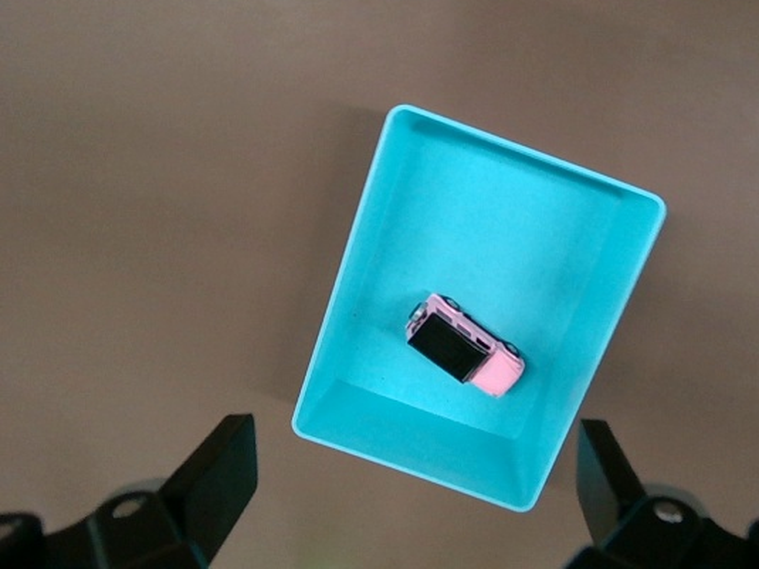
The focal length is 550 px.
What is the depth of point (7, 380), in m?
0.602
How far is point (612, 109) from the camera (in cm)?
51.6
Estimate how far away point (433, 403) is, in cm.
58.4
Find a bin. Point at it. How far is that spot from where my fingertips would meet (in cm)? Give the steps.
Where the fingertips would meet: at (421, 430), depth ≈ 16.4 cm
Bin: at (370, 270), depth ≈ 55.7 cm
Forward = object depth - fingertip depth = 55.7 - 16.4 = 39.3 cm
Right of the fingertips ≈ -7.7 cm
Down from the fingertips ≈ -2.0 cm
Straight-line distance = sqrt(forward^2 + right^2 + down^2) = sqrt(39.3^2 + (-7.7)^2 + (-2.0)^2) = 40.1 cm
